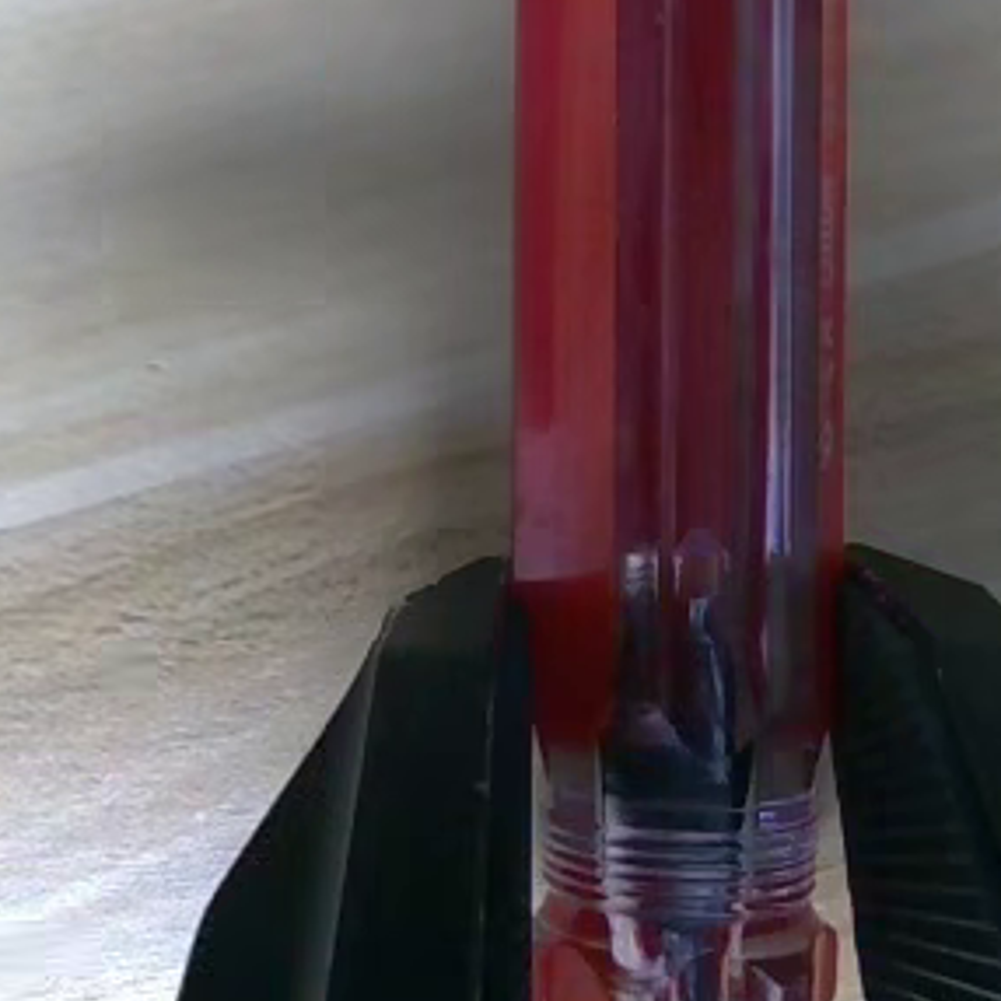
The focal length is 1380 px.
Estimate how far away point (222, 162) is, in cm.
10.8
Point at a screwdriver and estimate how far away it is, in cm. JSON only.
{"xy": [677, 470], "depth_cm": 9.0}
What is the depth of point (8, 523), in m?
0.110
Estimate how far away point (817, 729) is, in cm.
9.1
